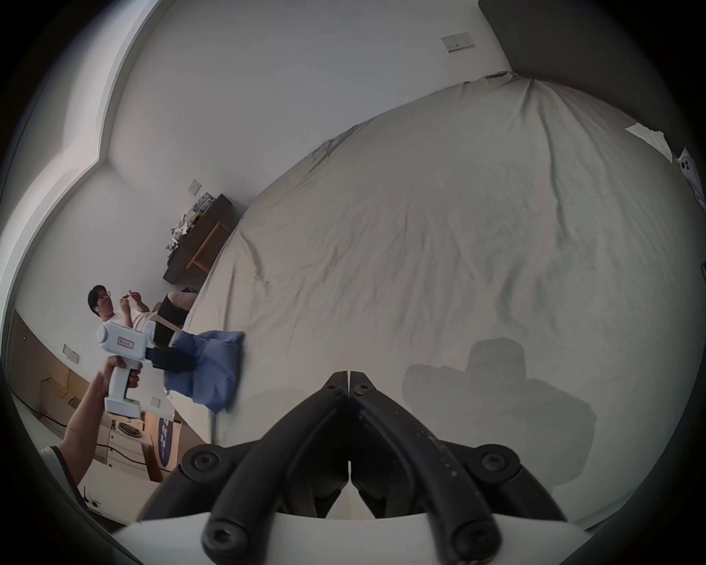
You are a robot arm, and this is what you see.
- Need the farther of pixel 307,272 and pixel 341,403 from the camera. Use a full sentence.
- When pixel 307,272 and pixel 341,403 are compared by camera distance, the farther is pixel 307,272.
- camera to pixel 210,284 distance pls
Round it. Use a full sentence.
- Pixel 210,284 sits 33 inches from the camera.
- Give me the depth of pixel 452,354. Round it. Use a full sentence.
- Seen from the camera, pixel 452,354 lies at a depth of 7 inches.
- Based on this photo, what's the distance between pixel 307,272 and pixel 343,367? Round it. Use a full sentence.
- A straight line from pixel 307,272 to pixel 343,367 would be 8 inches long.
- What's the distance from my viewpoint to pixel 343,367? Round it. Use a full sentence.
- In this image, the depth of pixel 343,367 is roughly 9 inches.
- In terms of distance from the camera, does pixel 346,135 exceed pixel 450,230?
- Yes
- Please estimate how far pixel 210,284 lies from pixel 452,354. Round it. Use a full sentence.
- Measured point to point, pixel 210,284 and pixel 452,354 are 40 inches apart.
